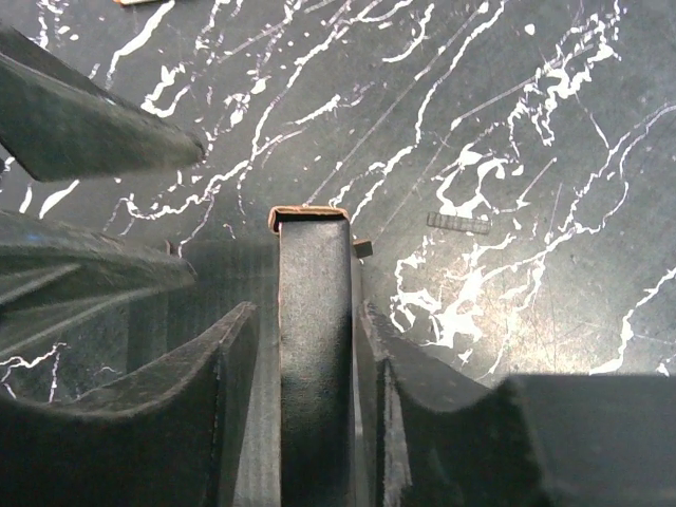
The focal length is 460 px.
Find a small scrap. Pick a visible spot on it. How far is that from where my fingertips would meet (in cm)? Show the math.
Where the fingertips would meet: pixel (304, 312), depth ≈ 14.9 cm
Small scrap: pixel (450, 222), depth ≈ 22.3 cm
Forward = object depth - fingertip depth = 22.3 - 14.9 = 7.4 cm
Right of the fingertips ≈ 6.7 cm
Down from the fingertips ≈ -3.5 cm
Straight-line distance = sqrt(forward^2 + right^2 + down^2) = sqrt(7.4^2 + 6.7^2 + (-3.5)^2) = 10.6 cm
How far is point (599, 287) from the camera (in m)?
0.20
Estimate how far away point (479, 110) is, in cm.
23.0
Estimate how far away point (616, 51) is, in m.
0.22
